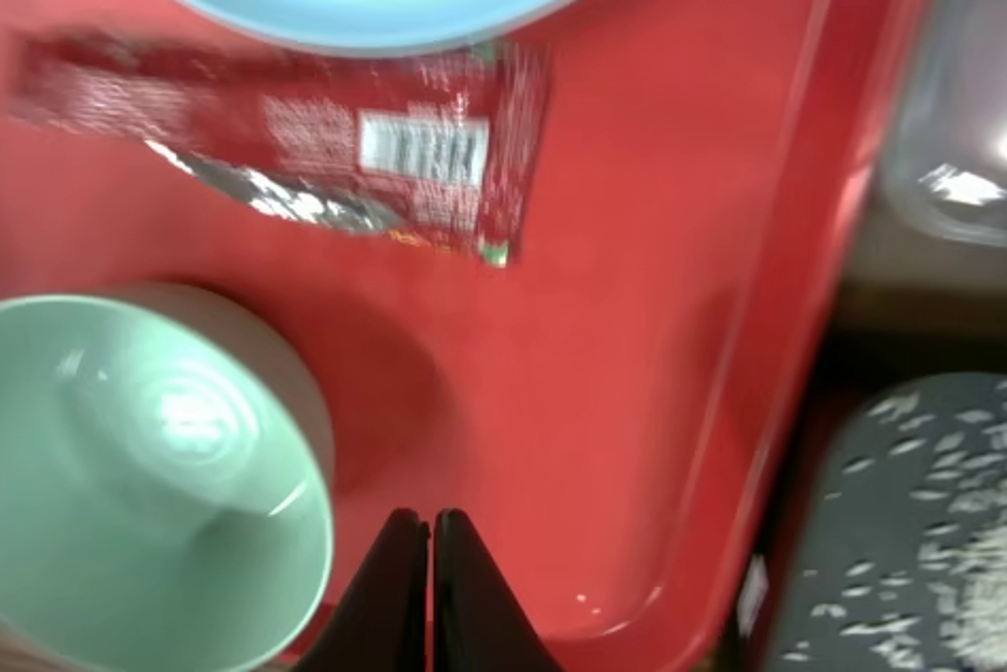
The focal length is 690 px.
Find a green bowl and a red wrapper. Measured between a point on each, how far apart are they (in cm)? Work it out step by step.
Green bowl: pixel (103, 471), depth ~ 22.0 cm
Red wrapper: pixel (304, 130), depth ~ 17.2 cm
Difference in the image plane ~ 12.2 cm
Depth difference = 22.0 - 17.2 = 4.8 cm
Total distance = sqrt(difference in the image plane**2 + depth difference**2) = sqrt(12.2**2 + 4.8**2) = 13.1 cm
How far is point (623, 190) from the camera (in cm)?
18.3
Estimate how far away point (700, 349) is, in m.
0.20
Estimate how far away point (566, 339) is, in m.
0.20
